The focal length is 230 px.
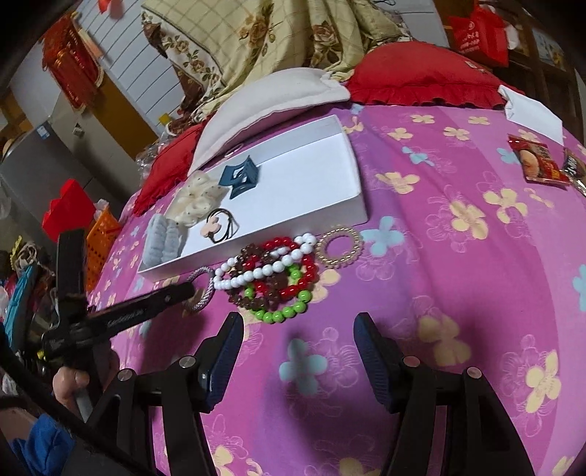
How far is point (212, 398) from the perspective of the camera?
0.221ft

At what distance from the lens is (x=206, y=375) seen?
69 mm

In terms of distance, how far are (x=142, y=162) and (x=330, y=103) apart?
0.899m

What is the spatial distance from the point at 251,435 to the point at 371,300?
5.35 inches

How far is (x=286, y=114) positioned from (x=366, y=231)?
1.171ft

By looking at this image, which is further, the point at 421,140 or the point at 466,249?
the point at 421,140

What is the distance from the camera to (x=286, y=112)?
394 millimetres

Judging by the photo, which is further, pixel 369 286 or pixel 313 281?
pixel 313 281

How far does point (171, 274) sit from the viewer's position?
28.2 cm

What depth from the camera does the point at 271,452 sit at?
11.5cm

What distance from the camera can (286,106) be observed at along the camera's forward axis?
37.5cm

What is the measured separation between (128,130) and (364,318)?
171.2cm

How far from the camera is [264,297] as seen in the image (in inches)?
7.15

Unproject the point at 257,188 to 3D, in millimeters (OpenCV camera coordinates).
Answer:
(-54, -104, 310)

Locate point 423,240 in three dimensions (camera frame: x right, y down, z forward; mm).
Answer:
(100, -15, 157)

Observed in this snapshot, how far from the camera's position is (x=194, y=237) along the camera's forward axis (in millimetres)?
316

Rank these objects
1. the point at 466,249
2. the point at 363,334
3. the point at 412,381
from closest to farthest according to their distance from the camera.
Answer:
the point at 412,381
the point at 363,334
the point at 466,249

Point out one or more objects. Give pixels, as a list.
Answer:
- gold spiral hair tie (339, 247)
